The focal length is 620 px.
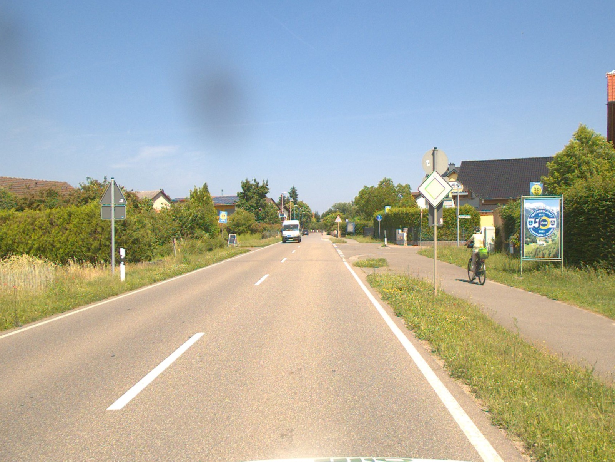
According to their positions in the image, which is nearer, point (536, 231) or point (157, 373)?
point (157, 373)

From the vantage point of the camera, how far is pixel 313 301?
1349cm

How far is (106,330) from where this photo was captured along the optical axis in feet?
32.3

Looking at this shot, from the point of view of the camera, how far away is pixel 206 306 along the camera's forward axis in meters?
12.7

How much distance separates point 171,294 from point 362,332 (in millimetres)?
7500

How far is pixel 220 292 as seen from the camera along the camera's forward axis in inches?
615

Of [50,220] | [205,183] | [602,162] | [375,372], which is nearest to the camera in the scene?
[375,372]

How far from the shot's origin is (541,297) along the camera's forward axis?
655 inches

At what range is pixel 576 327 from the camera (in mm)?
11897

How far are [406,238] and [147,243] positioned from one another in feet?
109

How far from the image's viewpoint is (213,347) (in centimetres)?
823

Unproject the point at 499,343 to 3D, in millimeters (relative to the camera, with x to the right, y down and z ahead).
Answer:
(2571, 1432, 8241)

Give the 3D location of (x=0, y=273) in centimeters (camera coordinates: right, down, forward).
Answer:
(-772, 102, 1594)

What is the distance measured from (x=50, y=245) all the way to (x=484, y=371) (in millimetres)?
28902

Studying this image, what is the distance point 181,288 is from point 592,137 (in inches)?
763

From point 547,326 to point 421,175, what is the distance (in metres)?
4.16

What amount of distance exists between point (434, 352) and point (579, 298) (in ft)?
31.4

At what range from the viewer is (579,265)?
22.3 m

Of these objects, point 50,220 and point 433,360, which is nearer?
point 433,360

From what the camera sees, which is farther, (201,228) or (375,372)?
(201,228)

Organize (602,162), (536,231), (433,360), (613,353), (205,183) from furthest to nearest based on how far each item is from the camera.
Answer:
(205,183)
(602,162)
(536,231)
(613,353)
(433,360)

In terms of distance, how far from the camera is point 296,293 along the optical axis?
15.0 metres

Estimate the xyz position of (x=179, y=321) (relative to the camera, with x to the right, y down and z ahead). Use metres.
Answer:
(-2.14, 1.44, 10.46)
